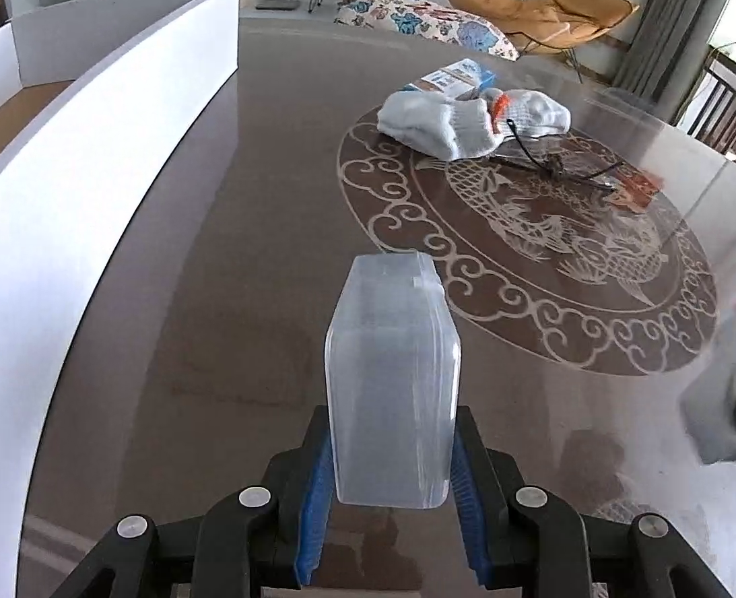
the worktop located at <237, 317> minus the spot at <433, 566> depth: 5.8 cm.
the long white box located at <60, 169> depth value: 14.3 cm.
farther object (the spot at <711, 238> | the spot at <388, 409>): The spot at <711, 238>.
the spot at <585, 64> vs the spot at <90, 325> nearer camera: The spot at <90, 325>.
more remote of the spot at <508, 286> and the spot at <302, 155>: The spot at <302, 155>.
